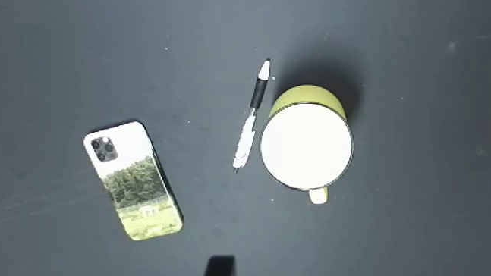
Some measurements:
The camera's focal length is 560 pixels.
Tell me how far into the scene the black-and-white pen sits, measured from the camera. Round it. Tell me briefly.
Answer: Somewhere near 65 cm.
How broad is the phone? Round it. Tell me briefly.
Answer: Something like 8 cm.
What's the end-to-end length of the phone? Round it. Answer in a sentence.
Answer: It's about 15 cm long.
In three-dimensional space, how far apart are the phone at column 134, row 181 and the yellow mug at column 306, row 146? Round it. Tell me briefly.
Answer: Looks like 24 cm.
